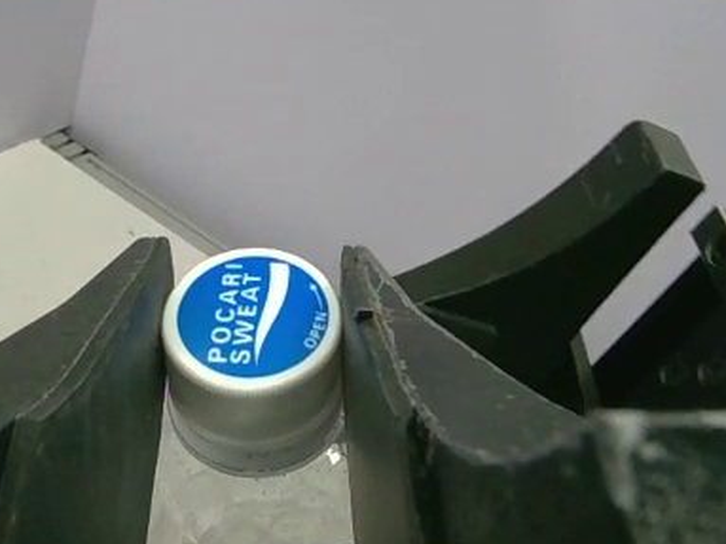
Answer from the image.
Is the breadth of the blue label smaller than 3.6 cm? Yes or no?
Yes.
